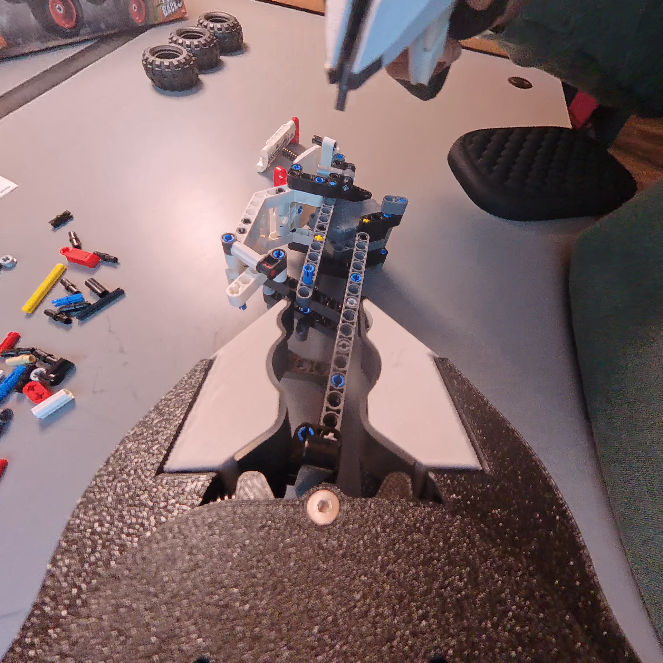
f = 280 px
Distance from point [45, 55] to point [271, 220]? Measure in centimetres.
38.0 cm
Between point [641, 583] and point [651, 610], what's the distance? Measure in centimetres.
1.1 cm
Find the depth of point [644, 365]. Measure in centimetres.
15.3 cm
